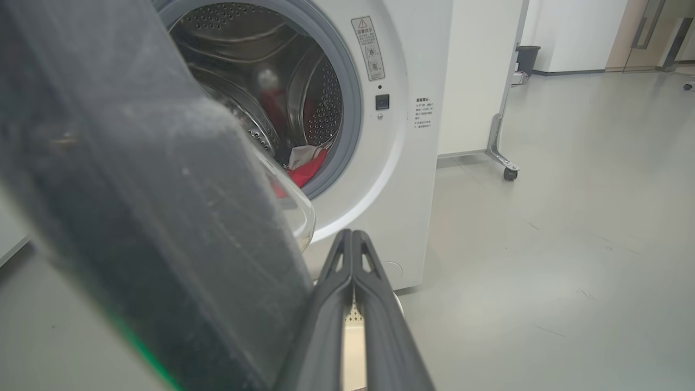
The surface at [507, 354] sits 0.542 m from the camera.
The surface at [596, 115] and the surface at [629, 124] are 0.201 m apart.
The camera's distance to the surface at [629, 124] comes out to 1.595 m.
The camera is separated from the surface at [468, 106] by 1.093 m.
Of the two, the surface at [596, 115] and the surface at [329, 189], the one nearest the camera is the surface at [329, 189].
